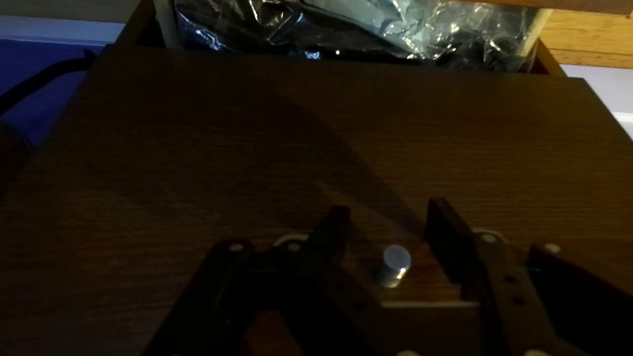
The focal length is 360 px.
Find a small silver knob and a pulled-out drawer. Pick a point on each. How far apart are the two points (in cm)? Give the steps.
Small silver knob: at (395, 260), depth ≈ 14.6 cm
Pulled-out drawer: at (343, 118), depth ≈ 22.2 cm
Gap in the image plane ≈ 7.2 cm
Depth gap = 22.2 - 14.6 = 7.6 cm
Total distance = √(gap in the image plane² + depth gap²) = √(7.2² + 7.6²) = 10.5 cm
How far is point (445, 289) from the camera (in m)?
0.16
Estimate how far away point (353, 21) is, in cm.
27.5
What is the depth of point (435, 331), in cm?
8.6
